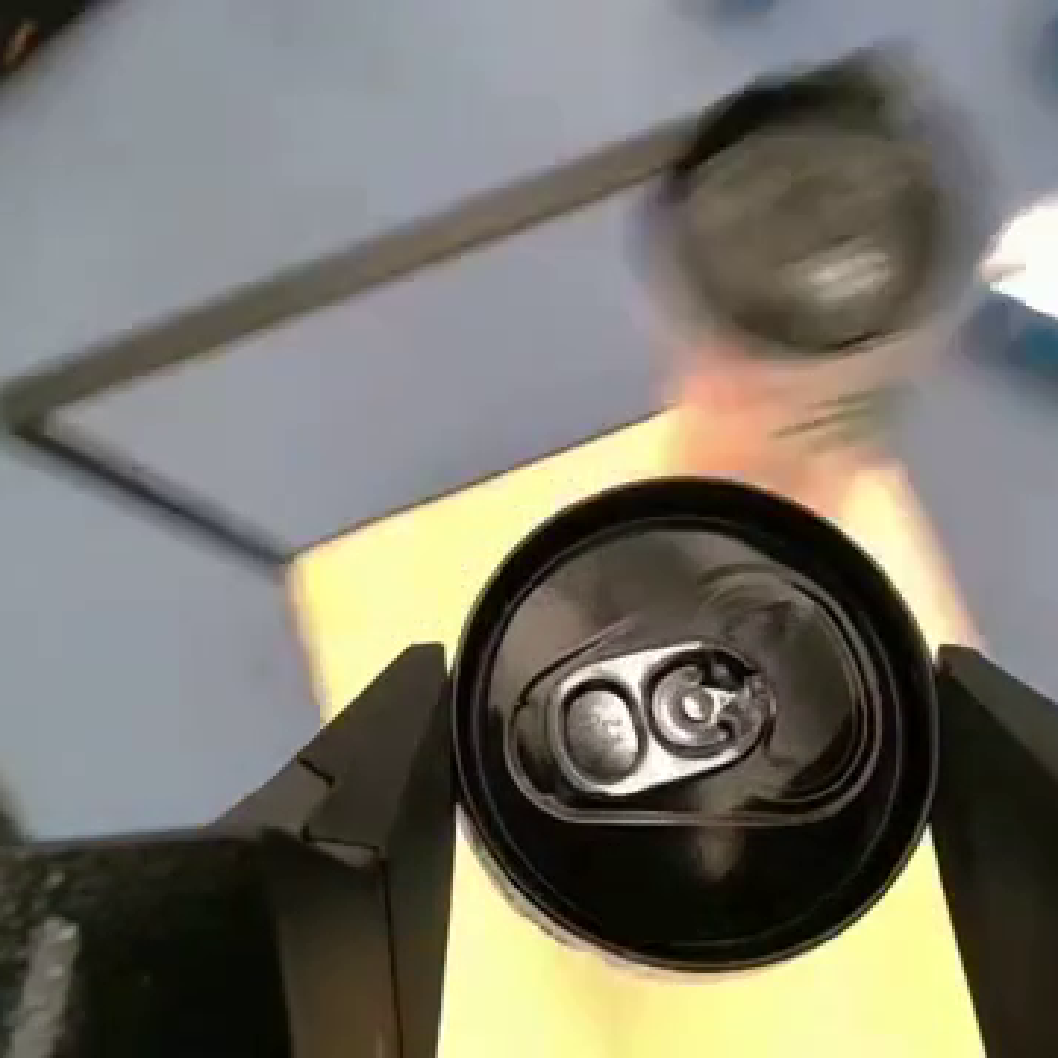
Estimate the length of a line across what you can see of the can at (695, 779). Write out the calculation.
Actual size ≈ 5.9 cm
Opposite edges: (695, 480), (695, 971)
Apparent size = 971 - 480 = 491 px
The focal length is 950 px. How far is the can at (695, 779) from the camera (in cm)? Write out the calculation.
Depth = focal length * actual size / apparent size = 950 * 5.9 / 491 = 11.4 cm
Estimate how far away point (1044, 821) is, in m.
0.07
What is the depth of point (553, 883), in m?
0.11
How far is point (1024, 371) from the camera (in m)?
0.37
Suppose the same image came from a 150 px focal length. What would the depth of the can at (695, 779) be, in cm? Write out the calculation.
Depth = focal length * actual size / apparent size = 150 * 5.9 / 491 = 1.8 cm
